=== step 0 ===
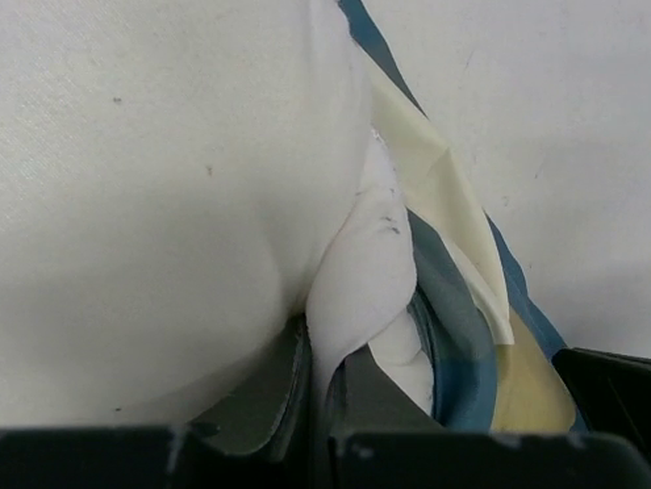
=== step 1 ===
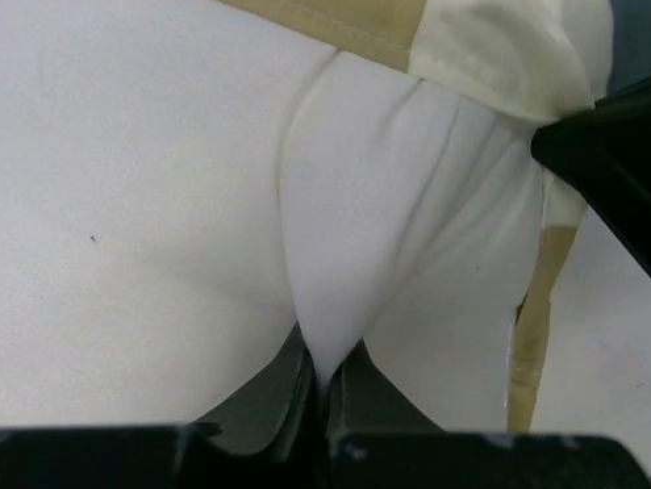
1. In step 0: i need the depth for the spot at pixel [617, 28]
~417 millimetres
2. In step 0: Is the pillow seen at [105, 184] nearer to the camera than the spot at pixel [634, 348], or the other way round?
the pillow seen at [105, 184]
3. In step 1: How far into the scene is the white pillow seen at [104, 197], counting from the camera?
~203 millimetres
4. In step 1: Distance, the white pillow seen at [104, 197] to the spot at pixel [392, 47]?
~123 millimetres
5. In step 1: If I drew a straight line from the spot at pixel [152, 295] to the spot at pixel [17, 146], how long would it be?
~74 millimetres
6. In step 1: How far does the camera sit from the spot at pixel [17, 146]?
~199 millimetres
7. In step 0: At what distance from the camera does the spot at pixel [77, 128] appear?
~101 millimetres
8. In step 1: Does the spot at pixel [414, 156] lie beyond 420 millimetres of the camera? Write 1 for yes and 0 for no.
0
